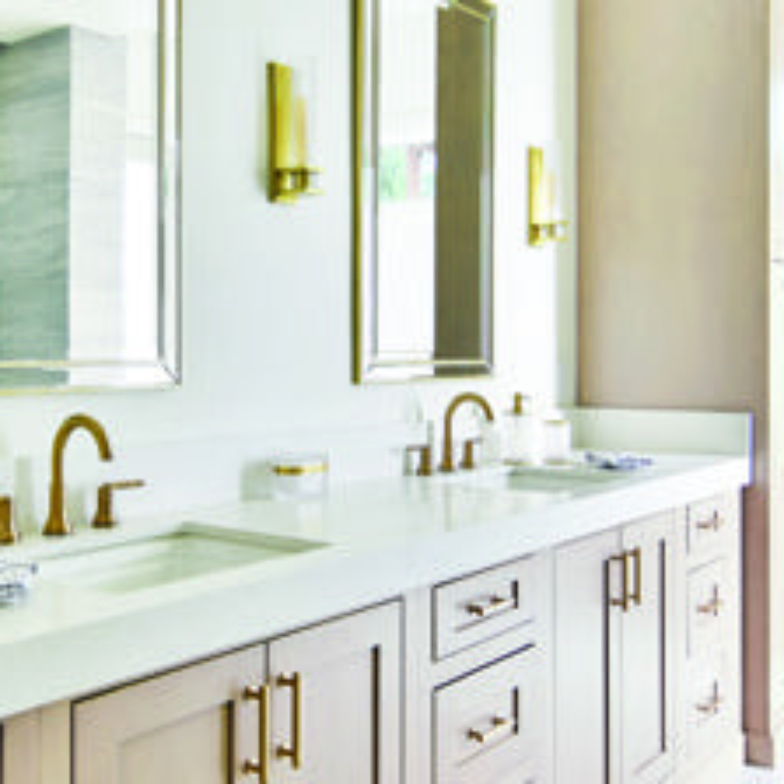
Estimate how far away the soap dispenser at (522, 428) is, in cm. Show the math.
Edge pixels: (524, 393), (524, 464)
Physical span ≈ 19.0 cm
Span in the image = 464 - 393 = 71 px
Focal length ≈ 1100 px
Depth = focal length · physical span / span in the image = 1100 · 19.0 / 71 = 294.4 cm
